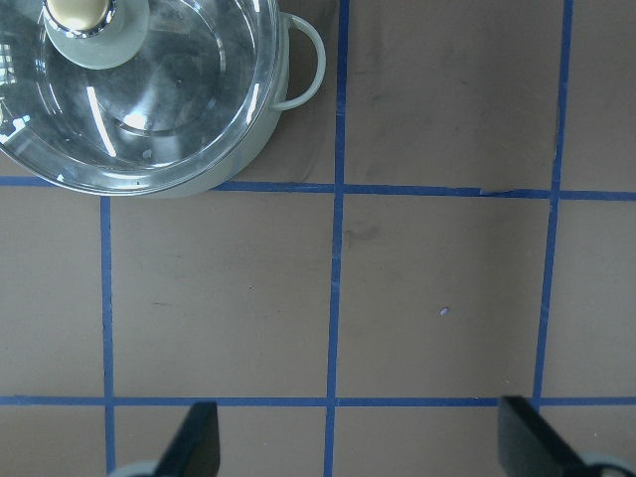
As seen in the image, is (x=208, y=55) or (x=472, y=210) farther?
(x=472, y=210)

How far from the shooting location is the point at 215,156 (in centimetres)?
35.0

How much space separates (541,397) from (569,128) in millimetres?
304

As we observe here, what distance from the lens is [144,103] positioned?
1.230 feet

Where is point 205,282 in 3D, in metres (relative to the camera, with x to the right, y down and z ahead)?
(-0.127, 0.051, 0.492)

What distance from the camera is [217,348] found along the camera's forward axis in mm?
501

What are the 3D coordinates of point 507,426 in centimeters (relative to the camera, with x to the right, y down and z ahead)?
(5.3, 5.5, 13.2)

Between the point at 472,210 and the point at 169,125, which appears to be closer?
the point at 169,125

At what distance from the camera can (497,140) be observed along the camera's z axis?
0.490 m

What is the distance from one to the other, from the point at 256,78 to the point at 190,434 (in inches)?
11.58

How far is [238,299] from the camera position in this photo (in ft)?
1.628

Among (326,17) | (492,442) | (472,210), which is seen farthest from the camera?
(492,442)

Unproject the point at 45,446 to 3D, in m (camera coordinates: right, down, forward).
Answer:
(-0.308, 0.234, 0.504)

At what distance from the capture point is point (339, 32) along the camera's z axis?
0.468 metres

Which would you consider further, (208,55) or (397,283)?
(397,283)

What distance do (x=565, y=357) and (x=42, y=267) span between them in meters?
0.583

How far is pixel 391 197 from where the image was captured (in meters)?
0.491

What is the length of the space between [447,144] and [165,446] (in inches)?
17.89

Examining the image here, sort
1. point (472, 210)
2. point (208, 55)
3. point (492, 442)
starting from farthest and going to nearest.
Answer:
point (492, 442)
point (472, 210)
point (208, 55)

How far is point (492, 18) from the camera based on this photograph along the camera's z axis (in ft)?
1.554

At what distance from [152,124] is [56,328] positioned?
26.4 cm

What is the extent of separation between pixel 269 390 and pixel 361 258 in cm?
17.8

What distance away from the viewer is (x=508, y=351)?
51.9 centimetres
